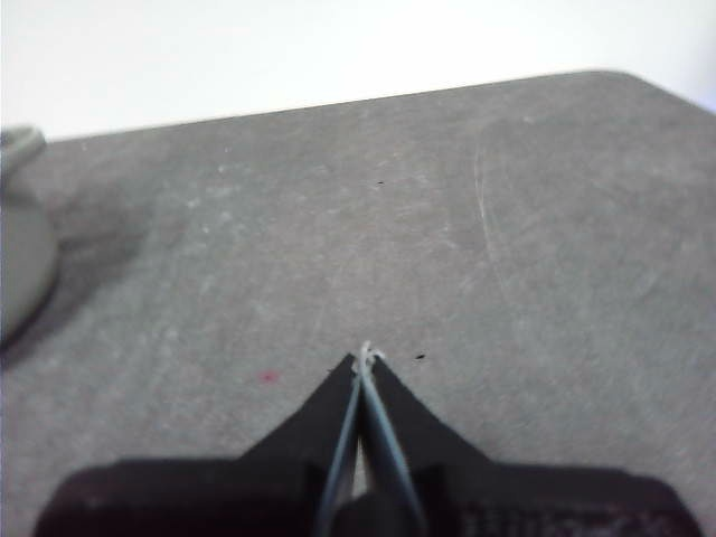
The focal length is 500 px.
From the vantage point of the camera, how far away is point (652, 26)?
685 mm

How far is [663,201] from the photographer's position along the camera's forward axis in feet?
1.317

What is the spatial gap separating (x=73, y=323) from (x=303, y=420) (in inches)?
12.82

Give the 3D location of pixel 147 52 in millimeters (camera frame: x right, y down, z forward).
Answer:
(-284, -278, 656)

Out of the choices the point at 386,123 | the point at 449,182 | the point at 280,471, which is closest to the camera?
the point at 280,471

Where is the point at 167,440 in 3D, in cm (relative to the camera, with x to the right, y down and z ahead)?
(-10.3, 9.0, 26.2)

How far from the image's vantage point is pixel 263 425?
263mm

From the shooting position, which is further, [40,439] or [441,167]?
[441,167]

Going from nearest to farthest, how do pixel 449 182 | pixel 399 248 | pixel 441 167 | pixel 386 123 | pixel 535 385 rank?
pixel 535 385 < pixel 399 248 < pixel 449 182 < pixel 441 167 < pixel 386 123

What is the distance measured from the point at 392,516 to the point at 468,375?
0.642 ft

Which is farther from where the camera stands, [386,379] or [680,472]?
[680,472]

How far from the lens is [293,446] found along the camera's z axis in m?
0.082

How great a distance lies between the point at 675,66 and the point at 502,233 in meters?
0.534

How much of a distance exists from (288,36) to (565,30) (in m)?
0.371

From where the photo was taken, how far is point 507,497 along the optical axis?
0.054 meters

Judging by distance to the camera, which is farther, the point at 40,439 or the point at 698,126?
the point at 698,126

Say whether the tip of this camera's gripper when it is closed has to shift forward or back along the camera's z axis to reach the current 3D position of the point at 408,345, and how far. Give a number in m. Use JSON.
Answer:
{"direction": "forward", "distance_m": 0.166}

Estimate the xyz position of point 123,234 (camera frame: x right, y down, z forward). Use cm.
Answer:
(-21.8, -2.9, 45.5)

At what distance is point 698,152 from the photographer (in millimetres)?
467

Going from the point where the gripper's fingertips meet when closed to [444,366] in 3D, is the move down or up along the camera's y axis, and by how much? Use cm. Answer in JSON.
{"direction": "down", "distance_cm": 3.0}

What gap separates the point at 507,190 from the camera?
44.6 centimetres

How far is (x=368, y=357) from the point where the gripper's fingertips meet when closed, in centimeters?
1.2

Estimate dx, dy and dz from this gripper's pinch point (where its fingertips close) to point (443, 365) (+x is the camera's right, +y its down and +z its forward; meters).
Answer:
(0.043, 0.030, 0.150)

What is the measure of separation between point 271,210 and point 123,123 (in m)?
0.377

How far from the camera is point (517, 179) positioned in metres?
0.461

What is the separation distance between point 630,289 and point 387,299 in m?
0.153

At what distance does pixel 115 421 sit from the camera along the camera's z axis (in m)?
0.276
